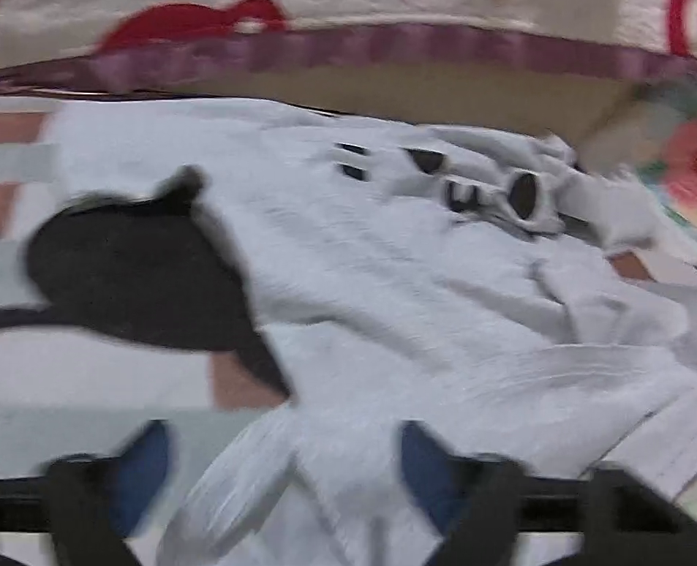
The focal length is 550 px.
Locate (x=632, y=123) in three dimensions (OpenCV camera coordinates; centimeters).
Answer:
(40.7, -22.7, 67.5)

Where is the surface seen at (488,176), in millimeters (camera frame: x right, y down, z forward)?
(139, -105, 519)

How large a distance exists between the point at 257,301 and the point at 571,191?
1.220 ft

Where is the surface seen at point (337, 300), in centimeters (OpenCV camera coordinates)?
(-0.7, 1.1, 35.0)

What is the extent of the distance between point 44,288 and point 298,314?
0.164 m

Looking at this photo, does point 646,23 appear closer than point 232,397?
No

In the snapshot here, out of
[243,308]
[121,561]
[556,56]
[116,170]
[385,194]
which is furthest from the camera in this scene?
[556,56]

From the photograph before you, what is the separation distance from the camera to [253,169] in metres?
0.441

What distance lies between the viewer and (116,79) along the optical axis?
1.629 feet

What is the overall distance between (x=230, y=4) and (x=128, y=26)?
0.342ft

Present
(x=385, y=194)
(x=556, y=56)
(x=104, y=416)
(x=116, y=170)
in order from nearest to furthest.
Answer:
(x=104, y=416), (x=116, y=170), (x=385, y=194), (x=556, y=56)

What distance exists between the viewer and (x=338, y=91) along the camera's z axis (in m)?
0.572

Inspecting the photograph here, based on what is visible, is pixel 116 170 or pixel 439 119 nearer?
pixel 116 170

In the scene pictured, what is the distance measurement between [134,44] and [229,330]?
34.5 centimetres

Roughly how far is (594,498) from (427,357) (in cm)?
25.3

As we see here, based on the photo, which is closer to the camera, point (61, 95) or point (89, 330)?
point (89, 330)

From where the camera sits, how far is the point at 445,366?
13.13 inches

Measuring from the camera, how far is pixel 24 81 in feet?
1.524

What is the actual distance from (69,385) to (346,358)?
0.159 m

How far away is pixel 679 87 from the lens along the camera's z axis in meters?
0.629

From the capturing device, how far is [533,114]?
25.45 inches

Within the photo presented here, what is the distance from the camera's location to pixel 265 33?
50.9 centimetres

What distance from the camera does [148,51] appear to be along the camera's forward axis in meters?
0.488
